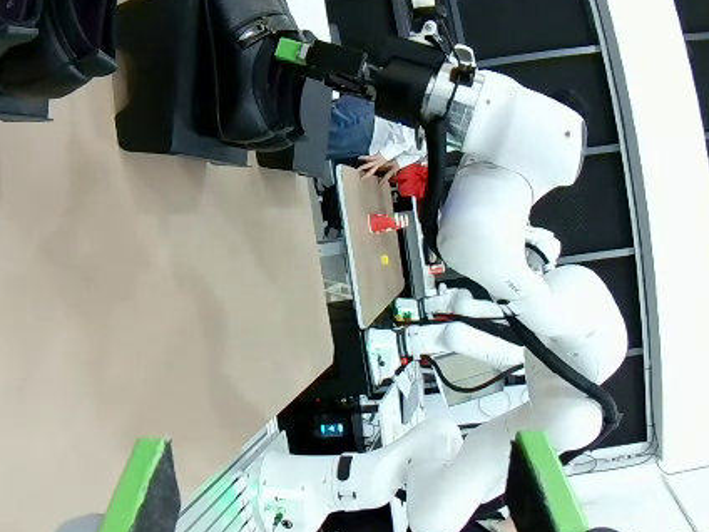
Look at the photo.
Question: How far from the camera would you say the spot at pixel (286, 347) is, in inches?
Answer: 40.1 inches

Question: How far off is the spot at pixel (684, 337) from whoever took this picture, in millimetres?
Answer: 4131 millimetres

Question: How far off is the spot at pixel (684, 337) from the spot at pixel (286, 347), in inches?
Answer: 161.0 inches

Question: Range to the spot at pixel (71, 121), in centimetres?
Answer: 52.0 centimetres

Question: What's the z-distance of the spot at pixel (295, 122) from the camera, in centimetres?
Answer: 68.9 centimetres

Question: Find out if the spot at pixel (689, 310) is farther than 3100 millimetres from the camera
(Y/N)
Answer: Y

